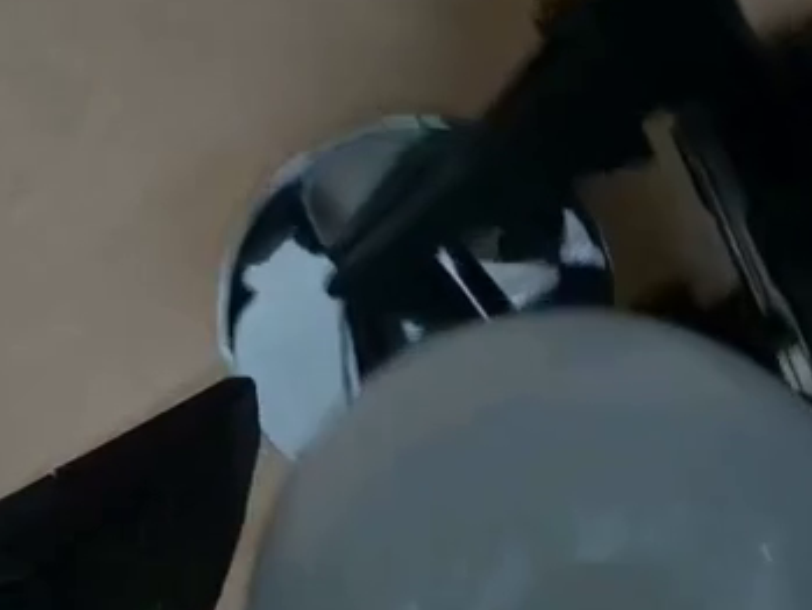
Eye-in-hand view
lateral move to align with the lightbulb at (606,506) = right 0.2 in
